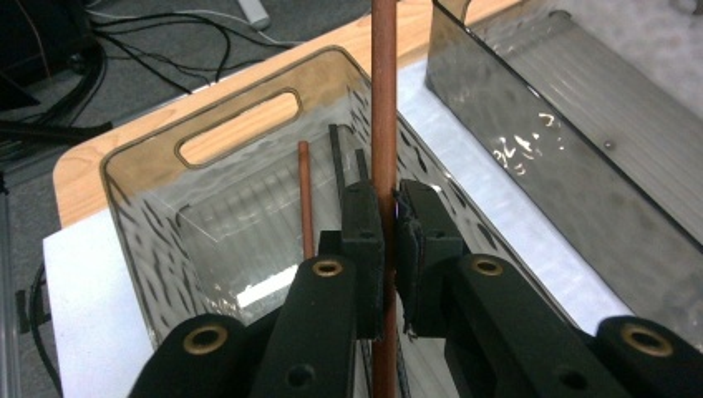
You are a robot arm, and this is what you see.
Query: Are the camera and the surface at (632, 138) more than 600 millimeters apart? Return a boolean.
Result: False
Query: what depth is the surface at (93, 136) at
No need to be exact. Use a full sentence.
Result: The depth at the surface at (93, 136) is 1093 millimeters.
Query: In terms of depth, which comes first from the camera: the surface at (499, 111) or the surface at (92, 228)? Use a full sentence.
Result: Looking at the surface at (499, 111) and the surface at (92, 228), what sits nearer the lens is the surface at (499, 111).
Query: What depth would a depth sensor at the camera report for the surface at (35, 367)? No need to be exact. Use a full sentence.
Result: Along the camera's viewing axis, the surface at (35, 367) is 850 millimeters out.
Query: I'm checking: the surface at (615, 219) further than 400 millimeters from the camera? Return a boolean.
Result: False
